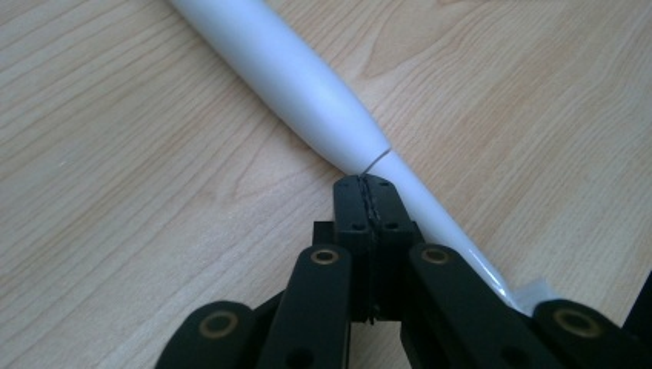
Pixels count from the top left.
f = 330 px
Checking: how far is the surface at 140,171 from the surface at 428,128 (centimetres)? 10.7 cm
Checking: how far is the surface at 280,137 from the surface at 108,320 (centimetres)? 8.0 cm
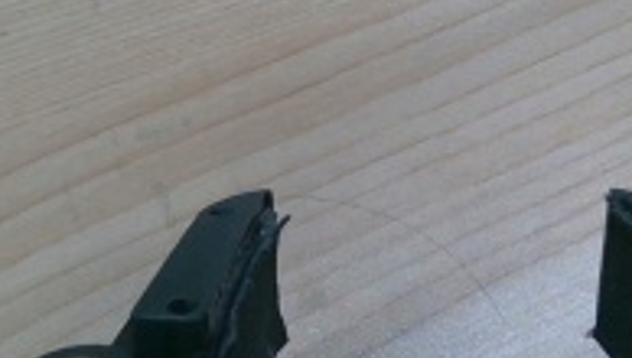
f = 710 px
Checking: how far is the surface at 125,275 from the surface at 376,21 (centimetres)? 8.7 cm
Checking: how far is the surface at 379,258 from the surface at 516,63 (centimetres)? 6.1 cm
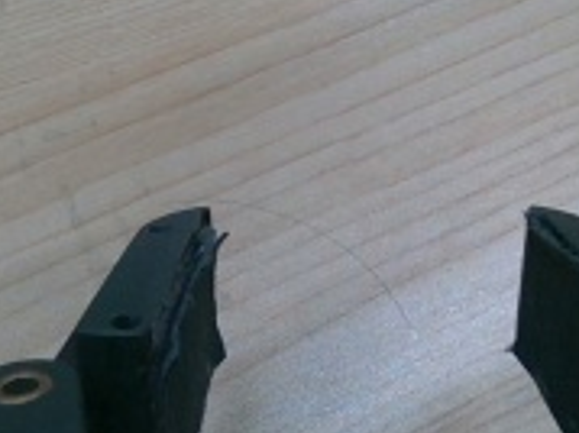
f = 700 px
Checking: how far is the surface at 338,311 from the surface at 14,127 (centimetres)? 8.7 cm
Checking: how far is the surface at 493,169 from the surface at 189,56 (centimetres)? 7.8 cm
